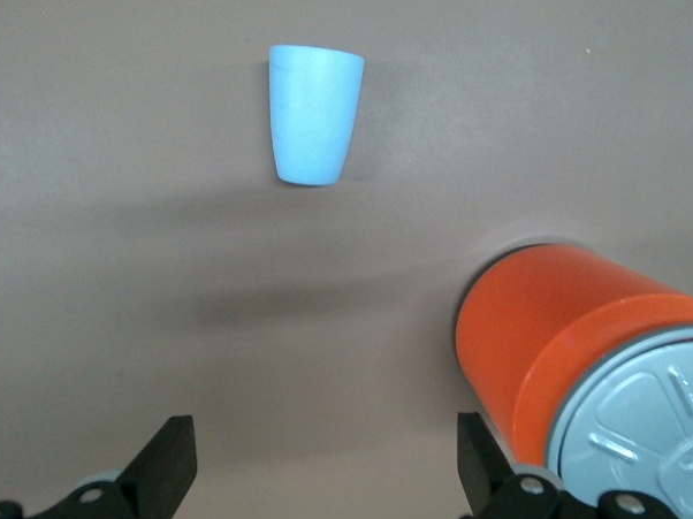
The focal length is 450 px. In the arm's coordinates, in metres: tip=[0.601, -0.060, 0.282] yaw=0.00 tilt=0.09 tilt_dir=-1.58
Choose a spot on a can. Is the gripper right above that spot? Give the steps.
Can: pixel (573, 360)
Going straight down, the gripper lands at: (342, 258)
Offset right in the picture ≈ 0.146 m
Offset up in the picture ≈ -0.029 m
Picture right, in the arm's axes = (cos(yaw), sin(yaw)) = (cos(0.00), sin(0.00)) = (1.000, 0.000)
Picture up, in the arm's axes = (-sin(yaw), cos(yaw)) = (0.000, 1.000)
Move = offset right × picture right + offset up × picture up = 0.146 × (1.000, 0.000) + (-0.029) × (0.000, 1.000) = (0.146, -0.029) m
New position = tip + move = (0.601, -0.060) + (0.146, -0.029) = (0.747, -0.089) m
Distance to move = √(0.146² + (-0.029)²) = 0.149 m
Lined up (within 0.02 m)? 0.149 ≥ 0.02, so no
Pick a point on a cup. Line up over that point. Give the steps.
Cup: pixel (314, 112)
Going straight down, the gripper lands at: (342, 258)
Offset right in the picture ≈ -0.018 m
Offset up in the picture ≈ 0.133 m
Picture right, in the arm's axes = (cos(yaw), sin(yaw)) = (cos(0.00), sin(0.00)) = (1.000, 0.000)
Picture up, in the arm's axes = (-sin(yaw), cos(yaw)) = (0.000, 1.000)
Move = offset right × picture right + offset up × picture up = -0.018 × (1.000, 0.000) + 0.133 × (0.000, 1.000) = (-0.018, 0.133) m
New position = tip + move = (0.601, -0.060) + (-0.018, 0.133) = (0.583, 0.073) m
Distance to move = √((-0.018)² + 0.133²) = 0.134 m
Lined up to begin with (within 0.02 m)? 0.134 ≥ 0.02, so no
